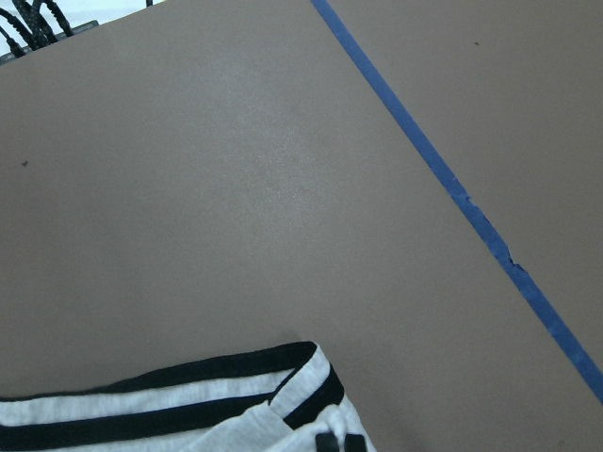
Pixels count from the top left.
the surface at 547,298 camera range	23.3 centimeters
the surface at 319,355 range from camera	19.5 centimeters
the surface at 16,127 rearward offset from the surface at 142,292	3.7 centimeters
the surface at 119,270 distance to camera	23.7 centimeters
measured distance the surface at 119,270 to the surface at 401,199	16.3 centimeters
